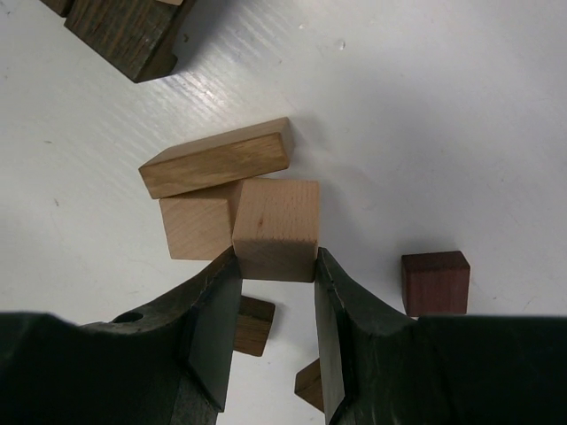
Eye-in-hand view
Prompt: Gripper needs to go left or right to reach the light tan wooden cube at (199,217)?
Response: Left

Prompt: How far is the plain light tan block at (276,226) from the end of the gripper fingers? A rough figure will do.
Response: About 3cm

